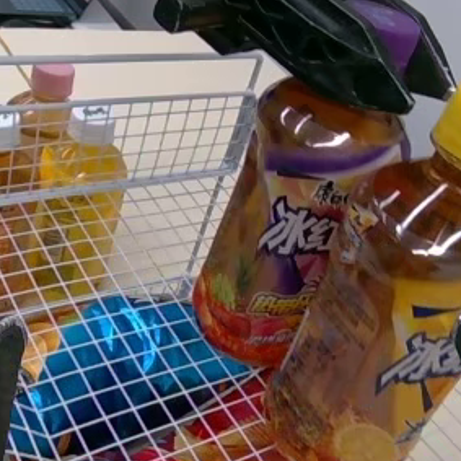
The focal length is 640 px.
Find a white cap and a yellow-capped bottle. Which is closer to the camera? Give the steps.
White cap: pixel (92, 122), depth: about 39.5 cm
Yellow-capped bottle: pixel (437, 237), depth: about 18.6 cm
Depths: 18.6 < 39.5
Closer: yellow-capped bottle
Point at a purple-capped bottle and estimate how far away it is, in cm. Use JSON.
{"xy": [313, 147], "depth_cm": 22.2}
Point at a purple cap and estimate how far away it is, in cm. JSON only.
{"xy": [399, 33], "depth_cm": 21.4}
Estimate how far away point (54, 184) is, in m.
0.40
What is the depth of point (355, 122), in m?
0.22
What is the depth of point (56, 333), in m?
0.34
